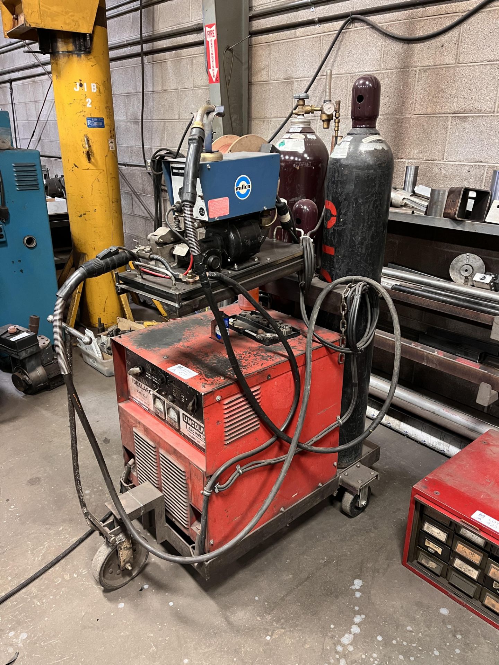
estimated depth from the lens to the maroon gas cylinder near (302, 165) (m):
2.55
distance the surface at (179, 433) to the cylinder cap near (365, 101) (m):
1.32
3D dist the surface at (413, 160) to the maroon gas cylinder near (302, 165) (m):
0.70
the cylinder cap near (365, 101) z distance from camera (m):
2.21
